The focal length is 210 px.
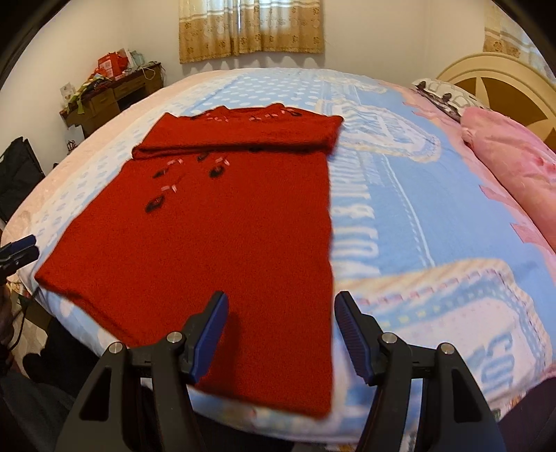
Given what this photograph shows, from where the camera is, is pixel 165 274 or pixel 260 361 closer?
pixel 260 361

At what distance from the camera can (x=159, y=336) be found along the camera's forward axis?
0.379 feet

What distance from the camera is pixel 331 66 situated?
1547 millimetres

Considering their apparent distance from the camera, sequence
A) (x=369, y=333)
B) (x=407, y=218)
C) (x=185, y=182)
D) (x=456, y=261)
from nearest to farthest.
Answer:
(x=369, y=333)
(x=456, y=261)
(x=407, y=218)
(x=185, y=182)

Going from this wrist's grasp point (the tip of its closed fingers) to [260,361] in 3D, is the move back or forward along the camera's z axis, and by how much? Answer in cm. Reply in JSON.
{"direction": "back", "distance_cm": 2.2}

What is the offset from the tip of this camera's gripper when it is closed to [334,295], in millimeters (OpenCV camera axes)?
(35, 1, 7)

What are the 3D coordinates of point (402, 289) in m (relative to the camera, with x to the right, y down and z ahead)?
(0.090, 0.036, 0.136)

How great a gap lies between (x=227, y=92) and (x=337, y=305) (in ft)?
2.526

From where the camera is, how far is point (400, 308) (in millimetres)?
125

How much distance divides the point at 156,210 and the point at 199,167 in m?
0.095

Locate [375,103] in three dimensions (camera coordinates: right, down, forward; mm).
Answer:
(306, -435, 532)

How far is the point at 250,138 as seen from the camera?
30.7cm

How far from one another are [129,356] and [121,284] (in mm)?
112

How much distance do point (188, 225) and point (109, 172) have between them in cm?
31.6

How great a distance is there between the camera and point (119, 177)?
288 millimetres

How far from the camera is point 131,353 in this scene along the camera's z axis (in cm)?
6.3

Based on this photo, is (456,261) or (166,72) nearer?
(456,261)

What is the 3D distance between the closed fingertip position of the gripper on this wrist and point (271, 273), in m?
0.022

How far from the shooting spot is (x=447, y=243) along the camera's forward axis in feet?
0.541

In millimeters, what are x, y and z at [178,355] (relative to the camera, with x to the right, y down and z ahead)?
(-38, 43, 65)

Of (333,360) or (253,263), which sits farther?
(253,263)

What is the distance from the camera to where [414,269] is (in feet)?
0.481

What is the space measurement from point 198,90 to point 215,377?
3.094ft

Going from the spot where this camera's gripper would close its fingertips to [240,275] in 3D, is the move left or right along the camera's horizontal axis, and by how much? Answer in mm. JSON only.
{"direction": "left", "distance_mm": 28}

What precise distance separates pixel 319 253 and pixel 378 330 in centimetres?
8.3

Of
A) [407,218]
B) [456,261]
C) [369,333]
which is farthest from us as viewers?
[407,218]

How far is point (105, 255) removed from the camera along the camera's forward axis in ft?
0.545
